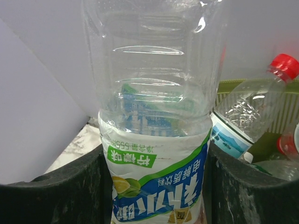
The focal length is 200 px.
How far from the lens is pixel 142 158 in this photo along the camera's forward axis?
0.09 meters

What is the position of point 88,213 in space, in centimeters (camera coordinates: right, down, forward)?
(-2.5, 4.2, 8.5)

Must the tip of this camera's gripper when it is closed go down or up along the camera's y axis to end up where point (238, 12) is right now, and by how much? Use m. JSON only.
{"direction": "up", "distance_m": 0.132}

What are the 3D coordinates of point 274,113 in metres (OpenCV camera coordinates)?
(0.150, 0.002, 0.229)

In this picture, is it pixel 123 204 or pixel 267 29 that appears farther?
pixel 267 29

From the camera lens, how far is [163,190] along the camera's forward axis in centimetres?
9.8

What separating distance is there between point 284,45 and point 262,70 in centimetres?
4.4

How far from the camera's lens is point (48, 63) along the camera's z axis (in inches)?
25.67

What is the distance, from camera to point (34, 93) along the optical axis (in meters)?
0.67

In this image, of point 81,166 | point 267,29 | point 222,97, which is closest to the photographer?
point 81,166

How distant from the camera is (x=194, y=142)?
9.4 cm

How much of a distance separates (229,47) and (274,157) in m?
0.19

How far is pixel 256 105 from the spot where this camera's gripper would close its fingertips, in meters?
0.14

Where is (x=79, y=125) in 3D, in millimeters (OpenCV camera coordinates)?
(-273, 53, 825)

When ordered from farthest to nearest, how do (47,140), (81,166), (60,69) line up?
(47,140) > (60,69) > (81,166)

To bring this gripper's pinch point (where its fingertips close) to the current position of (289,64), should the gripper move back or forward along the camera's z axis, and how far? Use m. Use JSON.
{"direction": "forward", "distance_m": 0.055}

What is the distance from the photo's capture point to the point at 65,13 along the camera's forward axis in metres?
0.41

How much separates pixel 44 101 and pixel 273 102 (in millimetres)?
685

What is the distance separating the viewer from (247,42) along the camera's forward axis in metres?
0.24

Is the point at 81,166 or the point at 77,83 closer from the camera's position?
the point at 81,166

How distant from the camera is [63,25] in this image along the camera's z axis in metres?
0.44

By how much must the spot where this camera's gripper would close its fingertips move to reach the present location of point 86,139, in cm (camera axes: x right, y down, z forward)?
(-22.8, 7.7, 58.8)

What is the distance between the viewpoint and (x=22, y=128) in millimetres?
663

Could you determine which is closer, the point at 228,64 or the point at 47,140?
the point at 228,64

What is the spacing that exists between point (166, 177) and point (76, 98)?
2.408ft

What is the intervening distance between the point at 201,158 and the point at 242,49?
20.5cm

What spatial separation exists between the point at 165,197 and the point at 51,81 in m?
0.71
